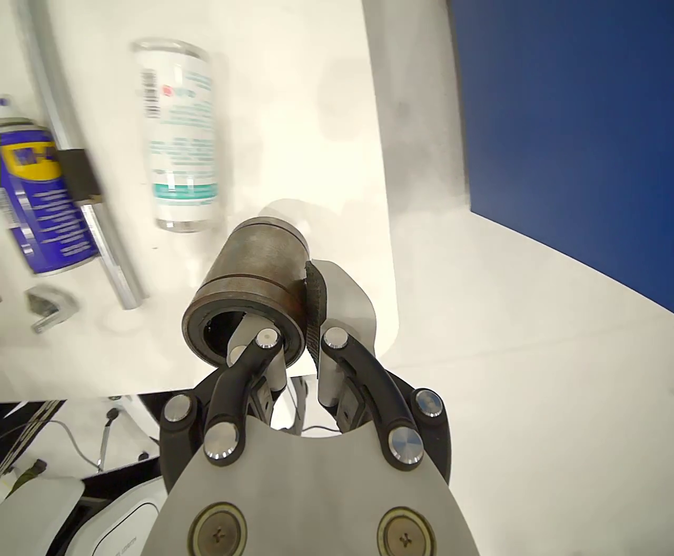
From where the camera stands, is the spot at pixel (354, 170) or the spot at pixel (104, 486) closer?
the spot at pixel (354, 170)
What is the depth value of the spot at pixel (194, 359)?
0.250 m
how far between the spot at pixel (354, 170) and the spot at pixel (212, 63)
0.104 m
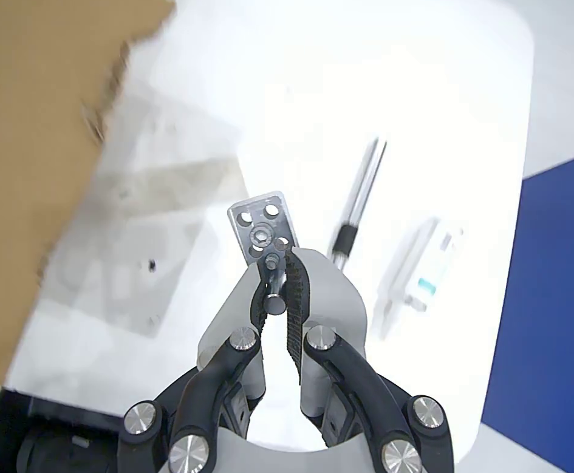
What is the depth value of the spot at pixel (126, 227)?
0.293 m
how far between the spot at pixel (275, 137) and the spot at pixel (126, 227)
0.174 m
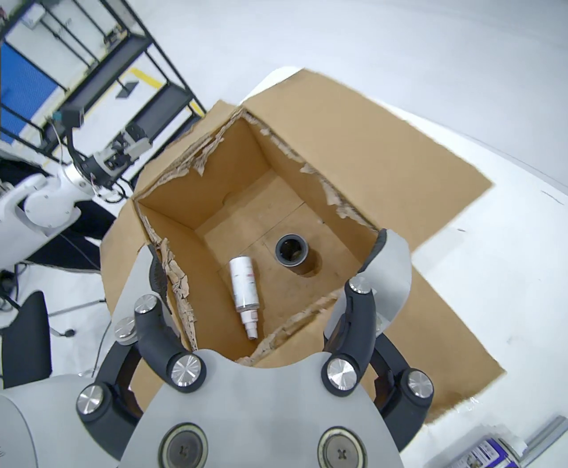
What is the depth value of the white bottle located at (242, 284)?
0.365 m
how far between the black cup located at (289, 251) and the white bottle located at (242, 284)
0.100 m
